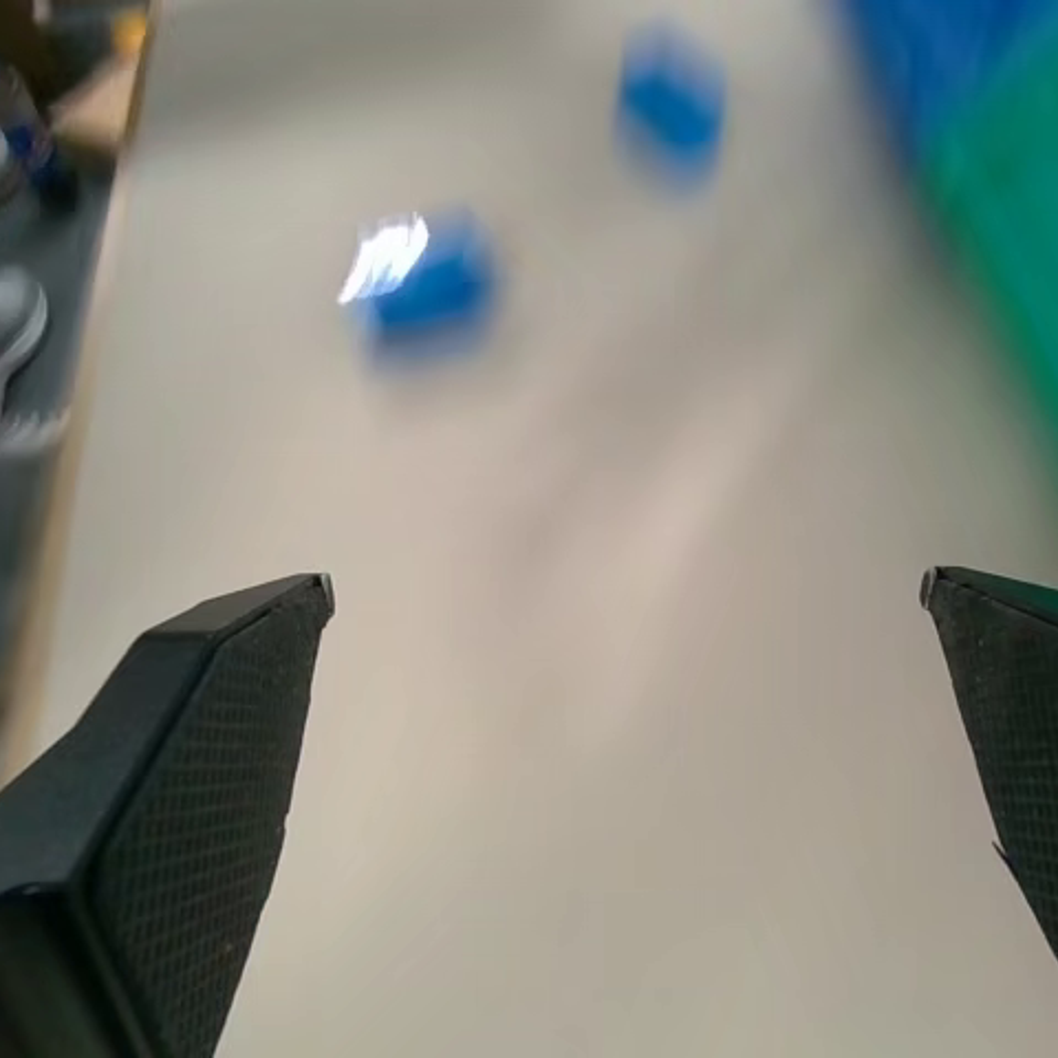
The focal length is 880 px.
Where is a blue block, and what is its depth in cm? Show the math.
Location: (419, 274)
Edge pixels: (342, 289), (490, 257)
Apparent size = √((490 − 342)² + (289 − 257)²) = 151 px
Actual size ≈ 4.3 cm
Depth = focal length × actual size ÷ apparent size = 880 × 4.3 ÷ 151 = 25.1 cm
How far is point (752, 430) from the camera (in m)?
0.221
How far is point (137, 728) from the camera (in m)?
0.064
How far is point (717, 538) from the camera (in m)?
0.203
